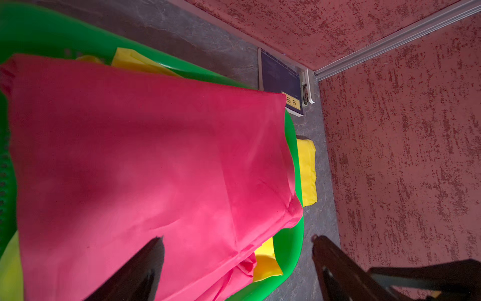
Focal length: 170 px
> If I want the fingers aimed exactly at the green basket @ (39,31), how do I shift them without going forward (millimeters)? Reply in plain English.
Correction is 140 mm to the left and 103 mm up.
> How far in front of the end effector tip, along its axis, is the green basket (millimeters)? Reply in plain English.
Estimated 77 mm.
